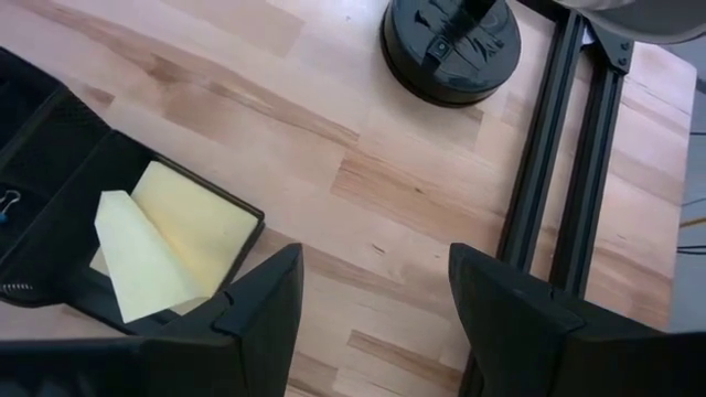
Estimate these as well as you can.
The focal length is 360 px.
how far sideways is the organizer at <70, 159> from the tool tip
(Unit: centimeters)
left by 16.0 cm
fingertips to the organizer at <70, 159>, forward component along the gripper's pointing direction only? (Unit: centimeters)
8.9 cm
